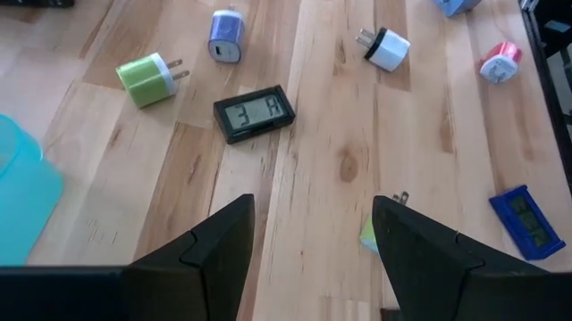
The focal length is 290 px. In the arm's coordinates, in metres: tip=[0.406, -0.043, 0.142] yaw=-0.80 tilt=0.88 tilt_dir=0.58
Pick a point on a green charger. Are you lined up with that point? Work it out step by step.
Green charger: pixel (147, 79)
Going straight down, the gripper lands at: (263, 268)
Gap right in the image: about -0.102 m
Gap up in the image: about 0.127 m
Image right, in the arm's axes = (cos(yaw), sin(yaw)) = (cos(-0.80), sin(-0.80)) = (0.697, -0.717)
Image up, in the arm's axes = (-sin(yaw), cos(yaw)) = (0.717, 0.697)
Move = gap right * image right + gap up * image up = -0.102 * (0.697, -0.717) + 0.127 * (0.717, 0.697) = (0.020, 0.162) m
Goal = tip + move = (0.406, -0.043) + (0.020, 0.162) = (0.426, 0.119) m
Length of the move = sqrt(0.020^2 + 0.162^2) = 0.163 m
Lined up (within 0.02 m)? 0.163 >= 0.02, so no
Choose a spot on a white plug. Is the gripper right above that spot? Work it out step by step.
White plug: pixel (385, 49)
Going straight down, the gripper lands at: (263, 268)
Gap right in the image: about 0.106 m
Gap up in the image: about 0.207 m
Image right, in the arm's axes = (cos(yaw), sin(yaw)) = (cos(-0.80), sin(-0.80)) = (0.697, -0.717)
Image up, in the arm's axes = (-sin(yaw), cos(yaw)) = (0.717, 0.697)
Move = gap right * image right + gap up * image up = 0.106 * (0.697, -0.717) + 0.207 * (0.717, 0.697) = (0.222, 0.068) m
Goal = tip + move = (0.406, -0.043) + (0.222, 0.068) = (0.628, 0.025) m
Length of the move = sqrt(0.222^2 + 0.068^2) = 0.232 m
Lined up (within 0.02 m)? 0.232 >= 0.02, so no
